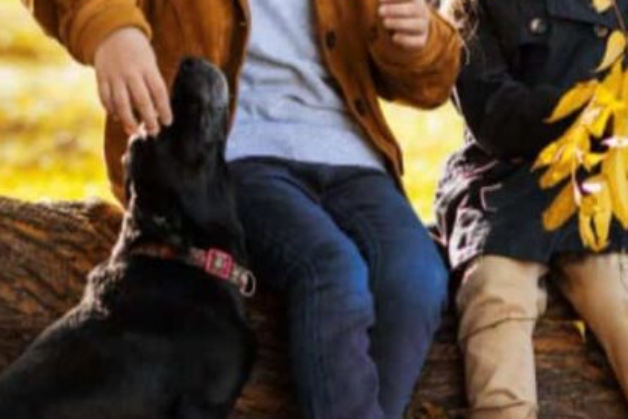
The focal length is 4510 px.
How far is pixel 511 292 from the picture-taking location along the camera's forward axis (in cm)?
990

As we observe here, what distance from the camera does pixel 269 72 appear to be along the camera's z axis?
32.9ft

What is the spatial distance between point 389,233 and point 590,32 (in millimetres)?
844

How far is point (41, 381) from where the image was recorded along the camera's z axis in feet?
29.2

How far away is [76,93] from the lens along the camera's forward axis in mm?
25862

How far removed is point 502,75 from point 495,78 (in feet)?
0.08

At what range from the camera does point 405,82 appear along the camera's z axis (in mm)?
9925

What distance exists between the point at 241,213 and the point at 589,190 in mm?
757

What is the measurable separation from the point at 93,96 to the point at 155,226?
16.7 meters

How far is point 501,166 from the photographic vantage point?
10.2 meters

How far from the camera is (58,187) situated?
1848 centimetres

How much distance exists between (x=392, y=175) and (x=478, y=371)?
57 cm

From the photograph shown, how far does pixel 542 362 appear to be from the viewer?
33.7ft

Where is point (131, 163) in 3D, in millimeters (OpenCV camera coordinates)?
(-365, -92, 9019)

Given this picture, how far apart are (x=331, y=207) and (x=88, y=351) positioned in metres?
1.09

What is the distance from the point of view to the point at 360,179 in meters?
9.95

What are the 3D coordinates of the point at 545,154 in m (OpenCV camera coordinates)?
(0.48, -0.12, 9.44)

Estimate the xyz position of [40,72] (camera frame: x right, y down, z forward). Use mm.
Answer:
(-1712, -859, 28275)
